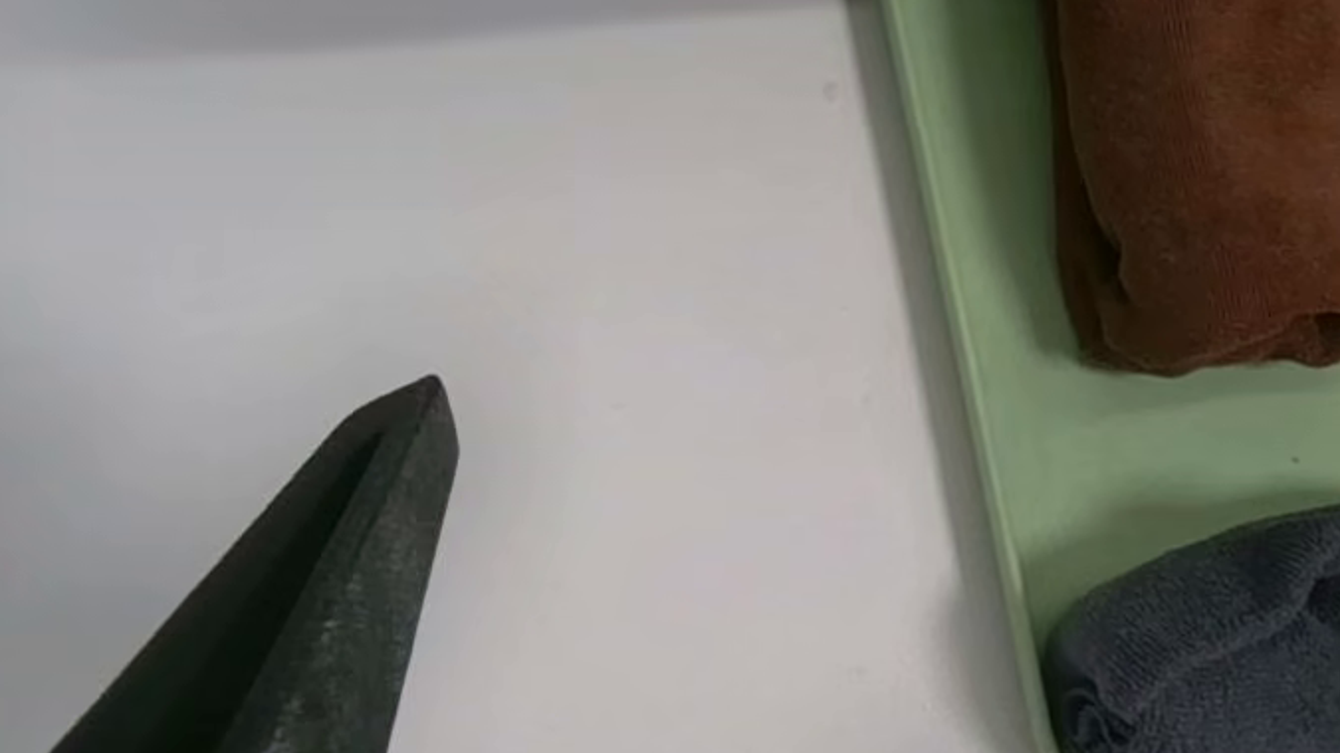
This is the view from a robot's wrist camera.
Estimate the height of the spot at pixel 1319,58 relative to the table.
1.9 inches
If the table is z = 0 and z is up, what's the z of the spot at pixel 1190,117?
2.1 inches
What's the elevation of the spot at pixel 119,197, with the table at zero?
0.0 inches
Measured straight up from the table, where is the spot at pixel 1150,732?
2.0 inches
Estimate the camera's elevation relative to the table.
11.8 inches
